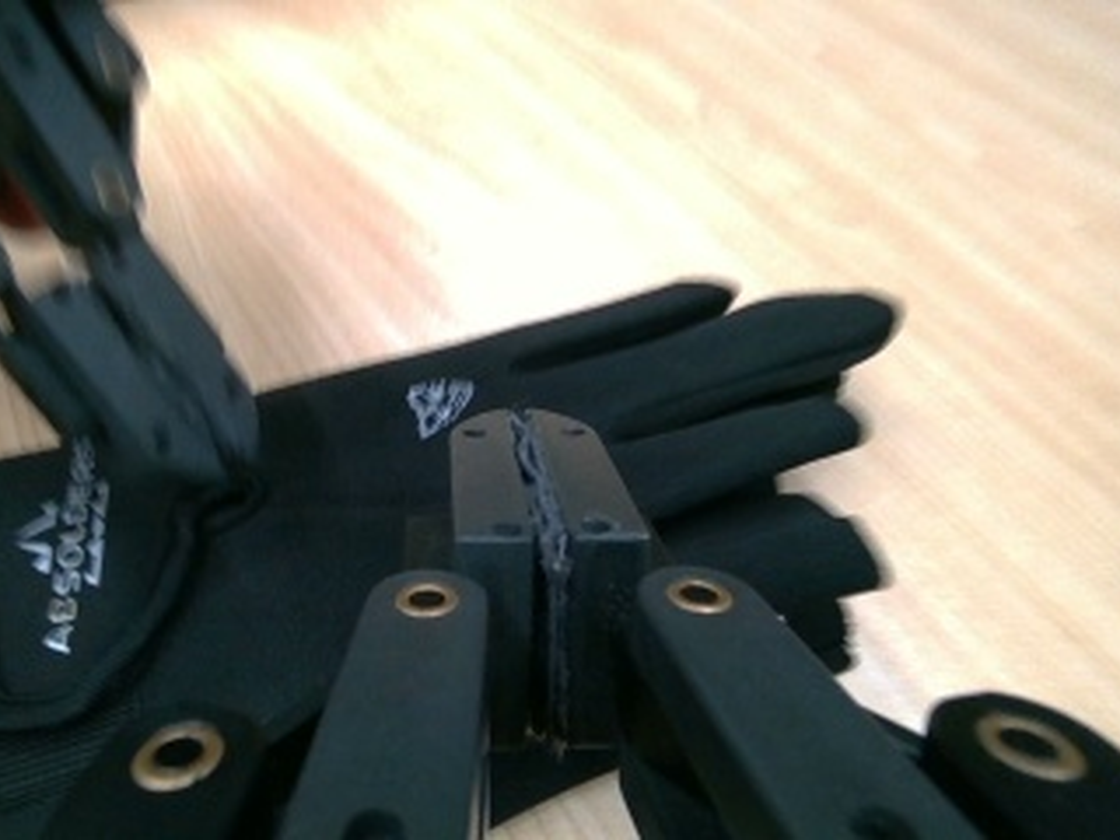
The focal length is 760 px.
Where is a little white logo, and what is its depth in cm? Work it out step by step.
Position in the image: (61, 540)
Edge pixels: (15, 544), (102, 549)
Size in pixels = √((102 - 15)² + (549 - 544)²) = 87 px
Actual size ≈ 1.9 cm
Distance from the camera = focal length × actual size / size in pixels = 760 × 1.9 / 87 = 16.6 cm
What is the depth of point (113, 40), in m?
0.133
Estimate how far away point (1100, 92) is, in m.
0.275
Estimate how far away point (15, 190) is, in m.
0.139
